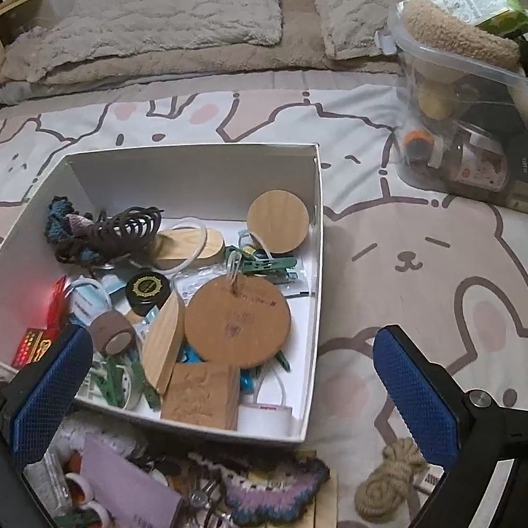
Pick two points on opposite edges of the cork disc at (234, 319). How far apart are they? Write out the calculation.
True size ≈ 9.8 cm
Edge pixels: (185, 311), (290, 329)
Size in the image = √((290 − 185)² + (329 − 311)²) = 107 px
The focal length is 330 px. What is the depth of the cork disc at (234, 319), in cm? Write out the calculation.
Depth = focal length × true size / size in the image = 330 × 9.8 / 107 = 30.2 cm
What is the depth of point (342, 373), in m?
0.273
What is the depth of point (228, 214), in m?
0.397
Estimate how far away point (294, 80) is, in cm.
63.8
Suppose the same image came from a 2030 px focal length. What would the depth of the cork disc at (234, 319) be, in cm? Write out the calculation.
Depth = focal length × true size / size in the image = 2030 × 9.8 / 107 = 185.9 cm
